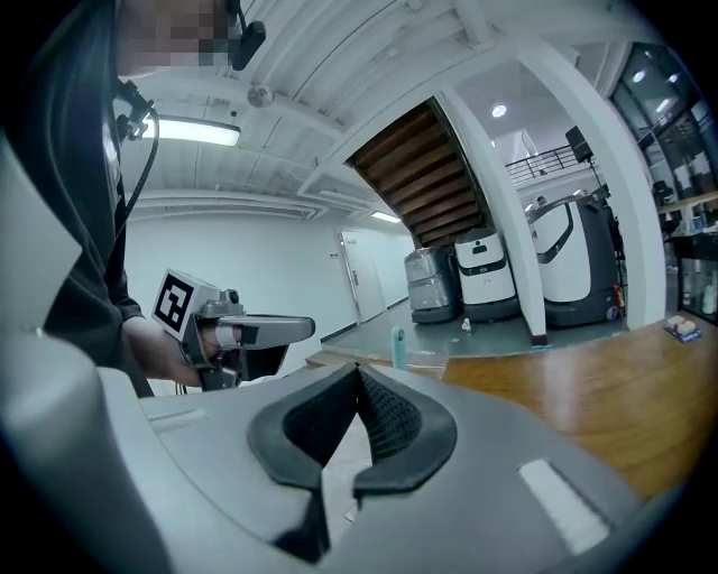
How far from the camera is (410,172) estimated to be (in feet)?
6.589

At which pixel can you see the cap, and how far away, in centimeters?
(398, 346), 27.1 centimeters

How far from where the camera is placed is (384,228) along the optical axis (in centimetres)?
486.2

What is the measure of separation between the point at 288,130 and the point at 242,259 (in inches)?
67.57

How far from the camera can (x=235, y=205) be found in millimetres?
1911

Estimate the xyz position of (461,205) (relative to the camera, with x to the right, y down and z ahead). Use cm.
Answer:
(163.6, -118.6, 236.1)

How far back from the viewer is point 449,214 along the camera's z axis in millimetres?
2553

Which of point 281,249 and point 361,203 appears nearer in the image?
point 281,249

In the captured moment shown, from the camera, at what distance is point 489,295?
1.616m

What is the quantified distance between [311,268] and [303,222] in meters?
0.869

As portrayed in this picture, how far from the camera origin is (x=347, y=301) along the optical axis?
3.321 meters

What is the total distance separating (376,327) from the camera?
2.938 metres

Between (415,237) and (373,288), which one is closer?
(415,237)

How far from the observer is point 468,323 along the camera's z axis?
60.66 inches

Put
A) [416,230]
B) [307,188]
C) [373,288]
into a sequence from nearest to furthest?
[307,188], [416,230], [373,288]

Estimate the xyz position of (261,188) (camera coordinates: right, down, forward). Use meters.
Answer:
(-1.470, -1.368, 2.177)

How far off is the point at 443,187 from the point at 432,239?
1019 millimetres

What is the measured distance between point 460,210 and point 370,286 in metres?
2.374
